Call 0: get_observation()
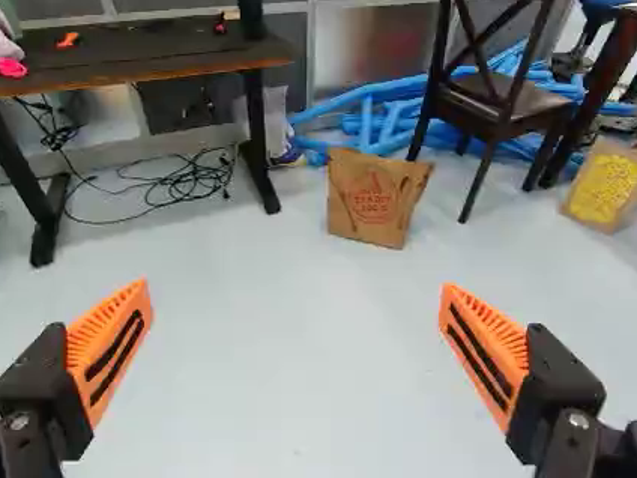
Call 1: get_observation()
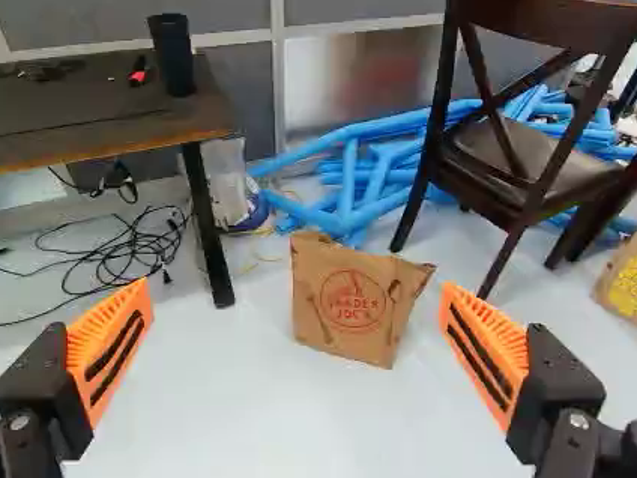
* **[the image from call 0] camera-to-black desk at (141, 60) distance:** 3.3 feet
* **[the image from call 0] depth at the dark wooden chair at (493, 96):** 4.0 feet
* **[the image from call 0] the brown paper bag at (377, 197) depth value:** 4.4 feet
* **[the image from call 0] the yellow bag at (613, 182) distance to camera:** 4.7 feet
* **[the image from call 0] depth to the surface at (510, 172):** 6.0 feet
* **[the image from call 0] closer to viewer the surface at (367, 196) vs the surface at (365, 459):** the surface at (365, 459)
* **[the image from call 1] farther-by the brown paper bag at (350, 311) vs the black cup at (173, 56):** 0.8 feet
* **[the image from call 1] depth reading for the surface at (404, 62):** 5.0 feet
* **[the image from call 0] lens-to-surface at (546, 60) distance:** 7.7 feet
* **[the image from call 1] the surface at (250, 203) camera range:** 4.5 feet
